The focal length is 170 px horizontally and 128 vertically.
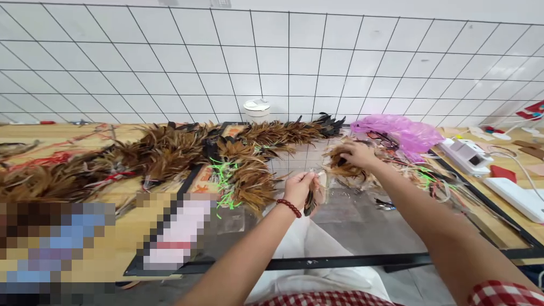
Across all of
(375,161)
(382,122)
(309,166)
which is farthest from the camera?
(309,166)

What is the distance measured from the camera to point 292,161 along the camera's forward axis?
1.044m

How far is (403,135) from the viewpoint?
517 mm

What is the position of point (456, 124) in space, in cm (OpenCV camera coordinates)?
(87.7, -17.8, 66.8)

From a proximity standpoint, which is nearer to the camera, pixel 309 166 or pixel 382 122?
pixel 382 122

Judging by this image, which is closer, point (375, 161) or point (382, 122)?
point (375, 161)

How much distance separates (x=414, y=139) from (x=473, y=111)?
0.464m

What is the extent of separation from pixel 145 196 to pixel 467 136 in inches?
46.31

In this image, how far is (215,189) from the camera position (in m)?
0.501

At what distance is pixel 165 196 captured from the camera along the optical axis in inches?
18.32

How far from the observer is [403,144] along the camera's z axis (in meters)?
0.520

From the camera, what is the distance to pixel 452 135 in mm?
650

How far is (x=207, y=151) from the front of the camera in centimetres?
55.4

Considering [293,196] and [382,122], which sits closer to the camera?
[293,196]

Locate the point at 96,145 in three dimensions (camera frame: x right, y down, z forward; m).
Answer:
(-0.604, -0.041, 0.703)

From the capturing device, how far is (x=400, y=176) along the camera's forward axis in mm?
321

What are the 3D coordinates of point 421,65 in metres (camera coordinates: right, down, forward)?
(0.489, -0.382, 0.453)

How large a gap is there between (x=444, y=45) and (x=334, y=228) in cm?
152.3

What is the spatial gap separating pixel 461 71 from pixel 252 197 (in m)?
0.849

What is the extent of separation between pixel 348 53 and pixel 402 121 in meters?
0.385

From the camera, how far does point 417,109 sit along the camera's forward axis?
0.620m

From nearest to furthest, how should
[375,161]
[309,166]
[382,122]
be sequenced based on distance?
1. [375,161]
2. [382,122]
3. [309,166]

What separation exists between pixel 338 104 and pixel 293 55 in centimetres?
28.3
